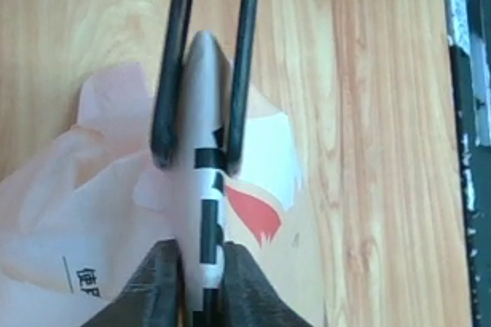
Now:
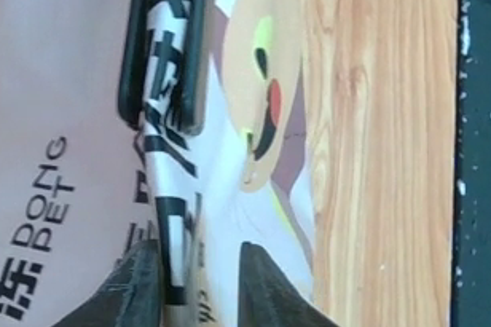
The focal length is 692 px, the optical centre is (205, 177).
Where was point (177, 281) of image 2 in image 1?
moved
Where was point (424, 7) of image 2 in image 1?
[427, 165]
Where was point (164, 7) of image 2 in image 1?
moved
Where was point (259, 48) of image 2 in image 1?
moved
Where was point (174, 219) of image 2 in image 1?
moved
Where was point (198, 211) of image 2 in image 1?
moved
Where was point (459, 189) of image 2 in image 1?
out of view
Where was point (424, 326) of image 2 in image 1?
out of view
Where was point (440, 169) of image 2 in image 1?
out of view
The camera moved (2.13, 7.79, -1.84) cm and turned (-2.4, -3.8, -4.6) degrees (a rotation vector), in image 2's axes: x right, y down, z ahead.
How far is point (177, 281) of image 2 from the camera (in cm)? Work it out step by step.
In image 1: it moved, so can't triangulate
Estimated depth ~ 13.3 cm
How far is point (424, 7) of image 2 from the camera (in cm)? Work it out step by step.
In image 1: (427, 165)
Lens distortion: small
Without the rotation = (427, 165) rotated by (2.4, 3.8, 4.6) degrees = (480, 156)
Parallax in y = 156 - 7 = 149 px
Pixels from centre = 156 - 177 = -21 px
Depth = (focal length * move down - pixels from centre * move ahead) / parallax = (692 * 7.79 - (-21) * (-1.84)) / 149 = (5390.68 - 38.64) / 149 = 5352.04 / 149 = 35.9 cm
